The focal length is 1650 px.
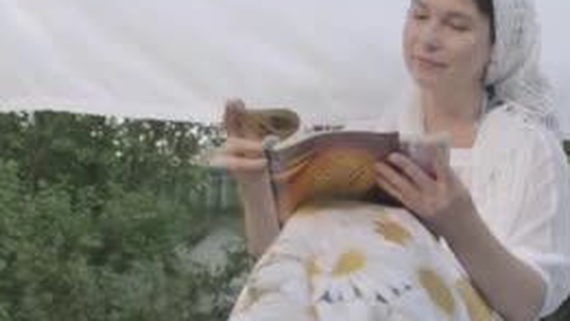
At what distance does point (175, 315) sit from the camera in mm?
5744

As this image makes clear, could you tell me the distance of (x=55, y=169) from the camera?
672 centimetres

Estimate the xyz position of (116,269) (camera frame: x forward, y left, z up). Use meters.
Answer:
(6.13, 0.62, -0.40)

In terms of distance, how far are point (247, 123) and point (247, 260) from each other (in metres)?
4.02

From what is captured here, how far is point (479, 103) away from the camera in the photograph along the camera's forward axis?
2173 mm

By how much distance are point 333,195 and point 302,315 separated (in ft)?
0.54

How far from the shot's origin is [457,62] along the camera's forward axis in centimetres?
210

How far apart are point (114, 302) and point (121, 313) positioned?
46 millimetres

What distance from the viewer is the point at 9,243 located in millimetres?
5949

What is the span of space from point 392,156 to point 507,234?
0.25m

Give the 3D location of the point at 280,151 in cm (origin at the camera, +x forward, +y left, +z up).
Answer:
(187, 0, 1)

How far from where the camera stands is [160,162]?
6.76 m

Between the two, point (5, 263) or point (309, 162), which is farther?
point (5, 263)

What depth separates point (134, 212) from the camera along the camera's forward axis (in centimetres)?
612

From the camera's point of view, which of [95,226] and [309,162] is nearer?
[309,162]

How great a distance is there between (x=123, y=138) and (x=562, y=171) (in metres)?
4.81

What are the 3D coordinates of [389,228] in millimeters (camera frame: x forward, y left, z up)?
(1872, -119, -77)

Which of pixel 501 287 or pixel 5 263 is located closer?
pixel 501 287

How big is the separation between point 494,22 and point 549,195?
0.78 feet

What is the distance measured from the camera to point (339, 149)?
1829mm

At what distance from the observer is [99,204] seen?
21.0 ft
